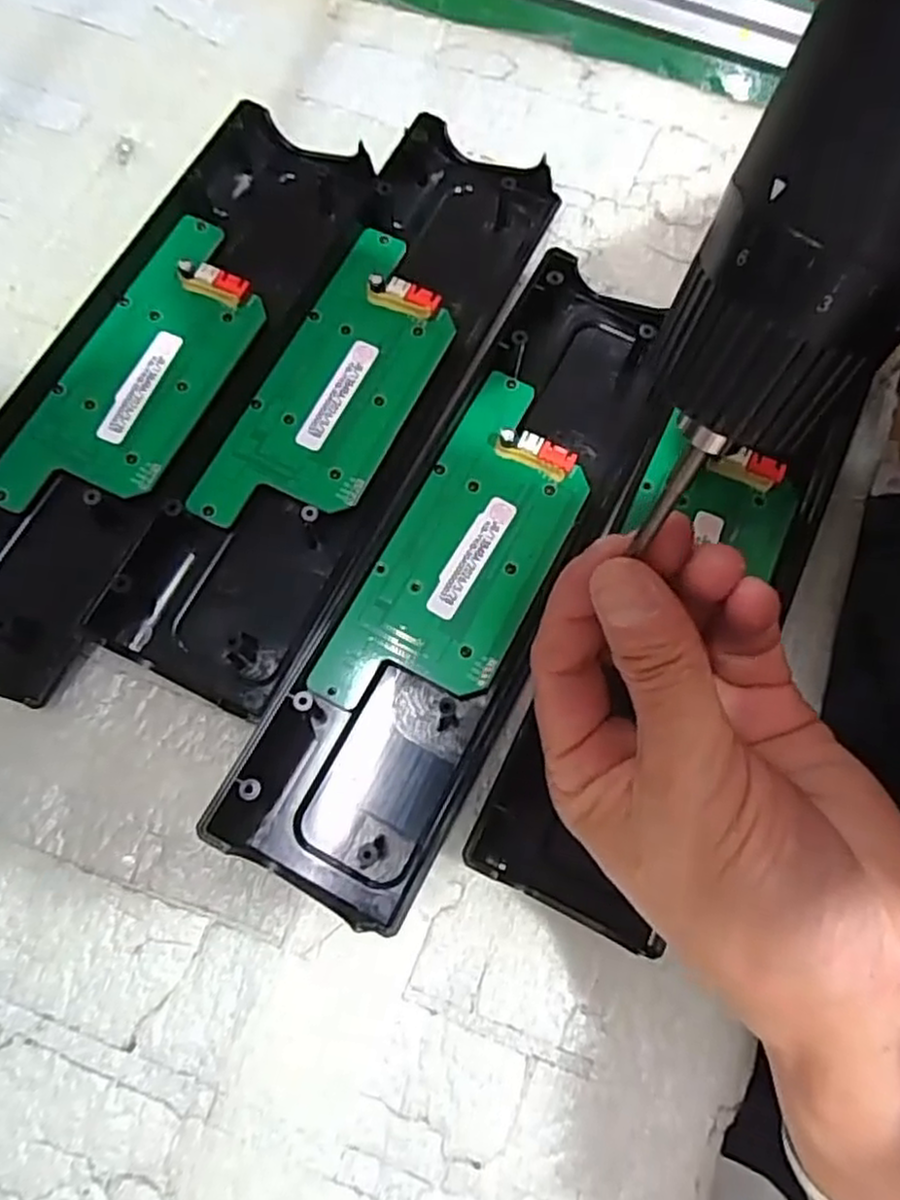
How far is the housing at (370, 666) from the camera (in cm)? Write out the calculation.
Endpoints: (637, 303), (292, 886)
True span: about 24.0 cm
Span in pixels = sqrt((637 - 292)^2 + (886 - 303)^2) = 677 px
Focal length: about 710 px
Distance from the camera = focal length * true span / span in pixels = 710 * 24.0 / 677 = 25.2 cm
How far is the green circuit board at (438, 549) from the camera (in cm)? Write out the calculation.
Endpoints: (534, 390), (344, 709)
True span: about 13.3 cm
Span in pixels = sqrt((534 - 344)^2 + (709 - 390)^2) = 371 px
Distance from the camera = focal length * true span / span in pixels = 710 * 13.3 / 371 = 25.5 cm
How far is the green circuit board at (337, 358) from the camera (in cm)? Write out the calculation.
Endpoints: (403, 241), (216, 525)
True span: about 13.0 cm
Span in pixels = sqrt((403 - 216)^2 + (525 - 241)^2) = 340 px
Distance from the camera = focal length * true span / span in pixels = 710 * 13.0 / 340 = 27.1 cm
